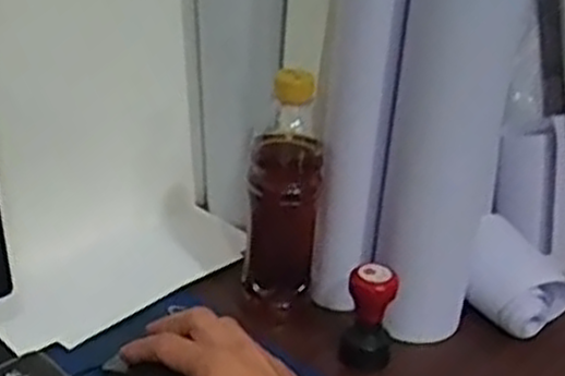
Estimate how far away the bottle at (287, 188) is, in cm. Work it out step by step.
Edges: (293, 68), (273, 307)
Actual size ≈ 18.0 cm
Apparent size = √((293 - 273)² + (307 - 68)²) = 240 px
Focal length ≈ 870 px
Depth = focal length · actual size / apparent size = 870 · 18.0 / 240 = 65.2 cm
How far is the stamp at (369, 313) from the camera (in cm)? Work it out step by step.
Edges: (375, 263), (361, 372)
Actual size ≈ 7.9 cm
Apparent size = √((375 - 361)² + (372 - 263)²) = 110 px
Depth = focal length · actual size / apparent size = 870 · 7.9 / 110 = 62.5 cm
